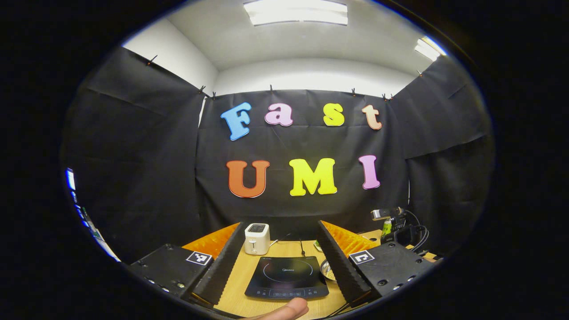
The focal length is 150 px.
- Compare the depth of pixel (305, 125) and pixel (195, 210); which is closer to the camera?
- pixel (195, 210)
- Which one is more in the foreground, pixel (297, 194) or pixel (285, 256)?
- pixel (285, 256)
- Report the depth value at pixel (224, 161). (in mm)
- roughly 987 mm
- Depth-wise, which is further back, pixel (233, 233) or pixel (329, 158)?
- pixel (329, 158)
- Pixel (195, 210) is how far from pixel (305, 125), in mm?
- roughly 1099 mm
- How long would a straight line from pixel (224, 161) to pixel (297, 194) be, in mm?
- roughly 593 mm
